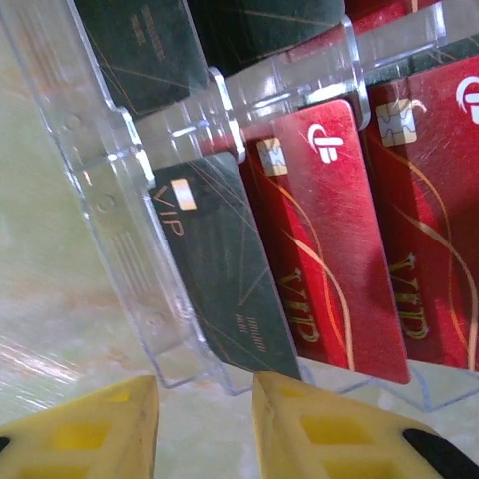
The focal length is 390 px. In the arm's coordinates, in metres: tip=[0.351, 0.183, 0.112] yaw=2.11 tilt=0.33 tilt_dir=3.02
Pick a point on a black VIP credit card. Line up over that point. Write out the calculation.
Black VIP credit card: pixel (143, 40)
Where the gripper would land: (162, 281)
Offset right in the image ≈ -0.007 m
Offset up in the image ≈ 0.092 m
Image right, in the arm's axes = (cos(yaw), sin(yaw)) = (cos(2.11), sin(2.11)) = (-0.513, 0.858)
Image up, in the arm's axes = (-sin(yaw), cos(yaw)) = (-0.858, -0.513)
Move = offset right × image right + offset up × image up = -0.007 × (-0.513, 0.858) + 0.092 × (-0.858, -0.513) = (-0.075, -0.053) m
Target = tip + move = (0.351, 0.183) + (-0.075, -0.053) = (0.276, 0.130) m
Distance to move = √((-0.075)² + (-0.053)²) = 0.092 m
Lined up to begin with (within 0.02 m)? 0.092 ≥ 0.02, so no
